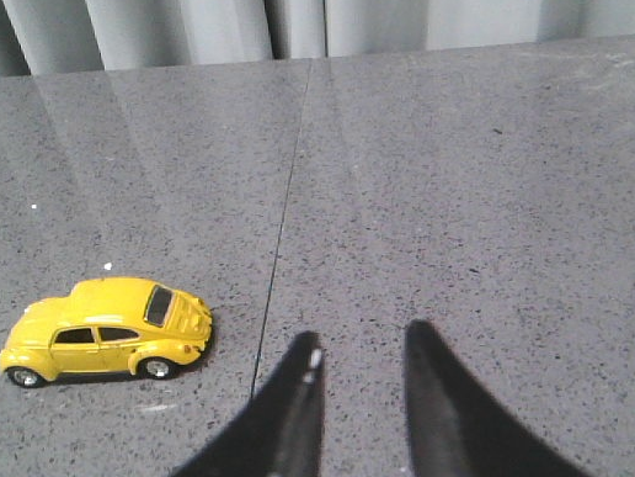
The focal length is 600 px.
Operator check: the yellow beetle at x=106, y=332 left or right of TCP?
left

Along the gripper's axis, how far is the yellow beetle at x=106, y=332 ahead of the jaws?
around 6 inches

